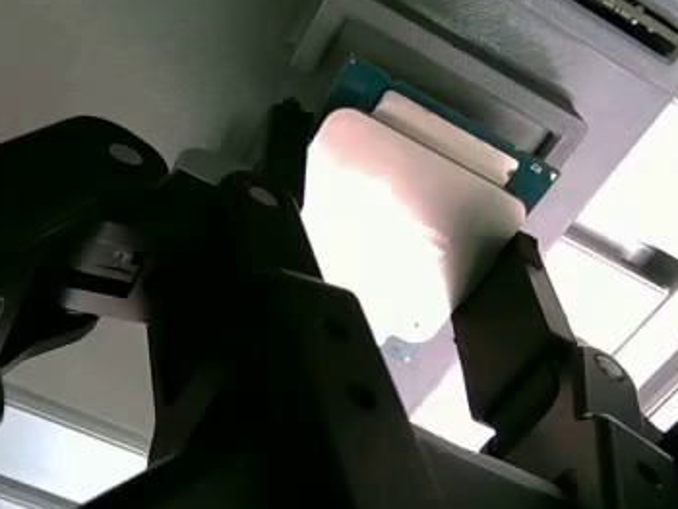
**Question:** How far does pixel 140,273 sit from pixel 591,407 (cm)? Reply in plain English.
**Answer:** The distance separating pixel 591,407 and pixel 140,273 is roughly 6.8 cm.

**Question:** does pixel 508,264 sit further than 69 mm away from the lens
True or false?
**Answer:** true

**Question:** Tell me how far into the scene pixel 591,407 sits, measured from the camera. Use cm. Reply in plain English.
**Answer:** Relative to the camera, pixel 591,407 sits at a depth of 11.0 cm.

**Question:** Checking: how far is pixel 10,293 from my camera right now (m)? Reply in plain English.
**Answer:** Pixel 10,293 lies at roughly 0.094 m from the camera.

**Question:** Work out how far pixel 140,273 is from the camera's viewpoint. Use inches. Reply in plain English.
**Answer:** From the lens, pixel 140,273 is about 4.4 in away.

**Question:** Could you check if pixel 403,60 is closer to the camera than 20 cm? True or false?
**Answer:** true

